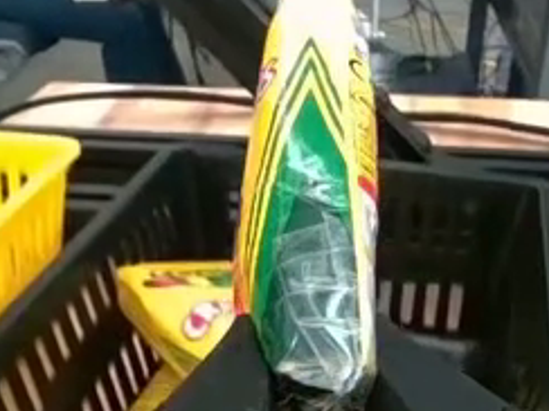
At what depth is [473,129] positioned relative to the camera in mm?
364

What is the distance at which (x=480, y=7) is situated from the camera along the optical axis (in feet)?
7.52

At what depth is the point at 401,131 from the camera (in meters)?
0.23

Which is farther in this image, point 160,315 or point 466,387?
point 160,315

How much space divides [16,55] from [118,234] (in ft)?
5.04

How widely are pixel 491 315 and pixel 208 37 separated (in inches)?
4.57

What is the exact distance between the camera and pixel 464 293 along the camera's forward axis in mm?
214

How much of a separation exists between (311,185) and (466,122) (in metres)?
0.29

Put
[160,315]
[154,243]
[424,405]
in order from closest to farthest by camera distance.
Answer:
[424,405]
[160,315]
[154,243]

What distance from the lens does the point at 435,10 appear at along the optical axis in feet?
8.56

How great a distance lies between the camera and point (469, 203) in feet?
0.67

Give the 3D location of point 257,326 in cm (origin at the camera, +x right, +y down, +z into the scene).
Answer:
(-0.2, 1.5, 9.2)

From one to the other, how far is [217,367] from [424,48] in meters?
2.42

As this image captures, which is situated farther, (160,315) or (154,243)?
(154,243)

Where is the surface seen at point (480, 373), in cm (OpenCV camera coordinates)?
(5.7, 4.7, 20.3)

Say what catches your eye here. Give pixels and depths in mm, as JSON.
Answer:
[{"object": "black basket", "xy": [484, 284], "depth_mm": 209}, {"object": "yellow packet", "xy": [309, 194], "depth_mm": 92}]

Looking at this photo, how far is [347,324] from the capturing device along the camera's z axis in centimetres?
8.8

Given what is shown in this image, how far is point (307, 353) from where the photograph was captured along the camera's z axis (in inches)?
3.40
